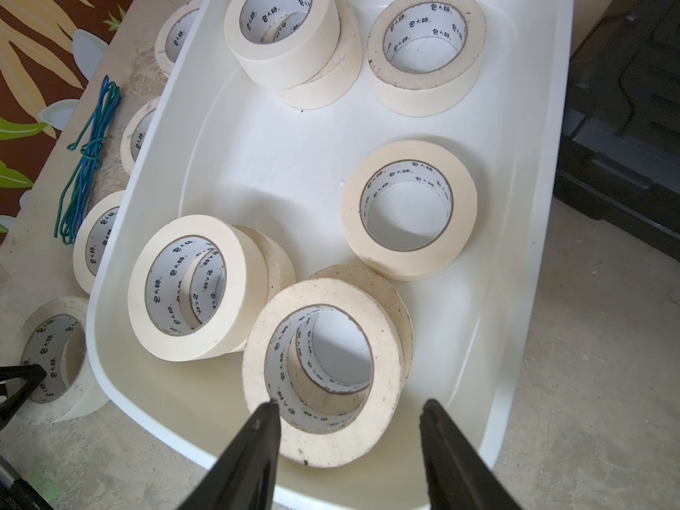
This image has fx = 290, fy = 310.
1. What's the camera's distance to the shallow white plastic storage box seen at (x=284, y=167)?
13.1 inches
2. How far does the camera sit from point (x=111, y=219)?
13.9 inches
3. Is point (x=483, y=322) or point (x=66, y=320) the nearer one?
Point (x=483, y=322)
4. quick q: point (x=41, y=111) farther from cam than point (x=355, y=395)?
Yes
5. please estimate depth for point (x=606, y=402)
8.5 inches
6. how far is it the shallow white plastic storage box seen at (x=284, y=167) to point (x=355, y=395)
9.3 inches
